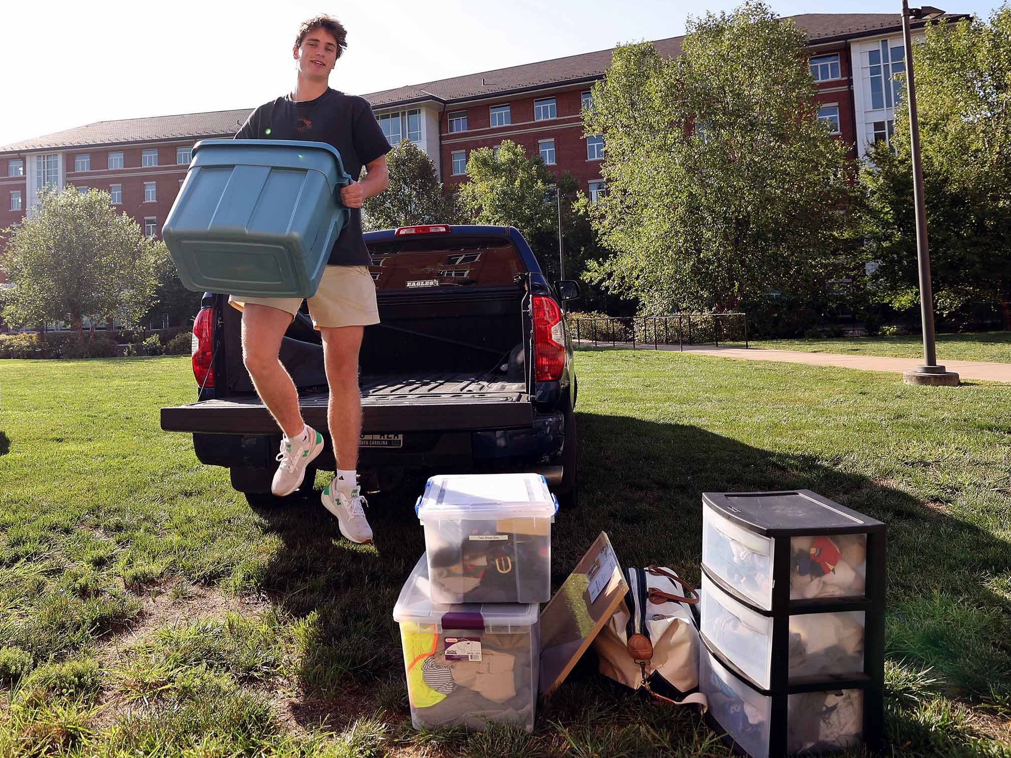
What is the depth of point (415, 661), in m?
1.891
